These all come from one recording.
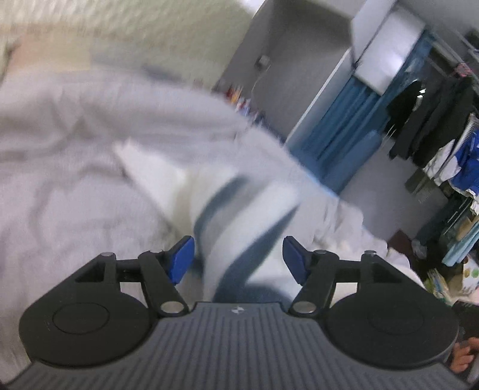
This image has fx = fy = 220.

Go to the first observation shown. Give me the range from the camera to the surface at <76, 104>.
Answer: 29.8 cm
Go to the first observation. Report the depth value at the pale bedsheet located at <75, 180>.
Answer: 24.9 cm
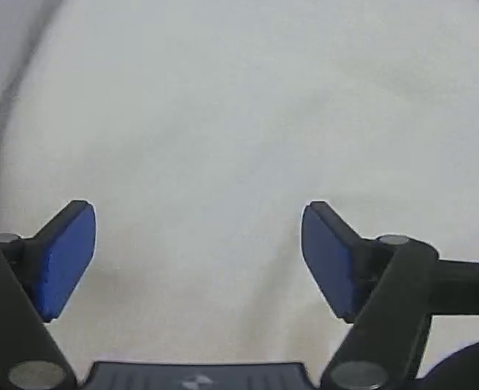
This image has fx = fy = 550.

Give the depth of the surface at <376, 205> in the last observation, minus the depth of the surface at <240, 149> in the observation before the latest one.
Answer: -22.9 cm
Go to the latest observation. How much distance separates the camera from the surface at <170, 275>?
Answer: 32.8 cm
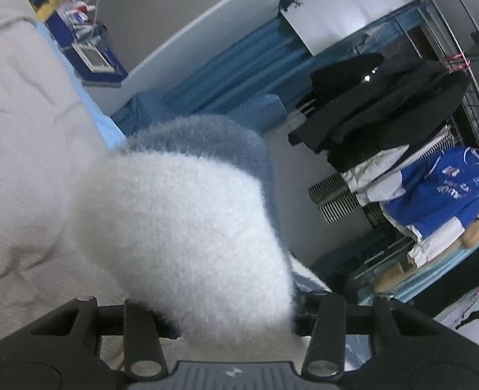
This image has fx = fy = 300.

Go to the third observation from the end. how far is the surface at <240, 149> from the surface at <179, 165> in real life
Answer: 27.6 cm
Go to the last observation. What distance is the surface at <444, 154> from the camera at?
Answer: 134.6 cm
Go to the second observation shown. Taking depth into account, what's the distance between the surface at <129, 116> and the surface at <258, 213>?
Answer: 11.2 cm
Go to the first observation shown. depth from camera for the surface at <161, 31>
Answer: 65.7 cm
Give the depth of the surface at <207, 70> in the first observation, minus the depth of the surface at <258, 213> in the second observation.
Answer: 65.3 cm
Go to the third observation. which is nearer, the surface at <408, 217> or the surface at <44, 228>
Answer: The surface at <44, 228>
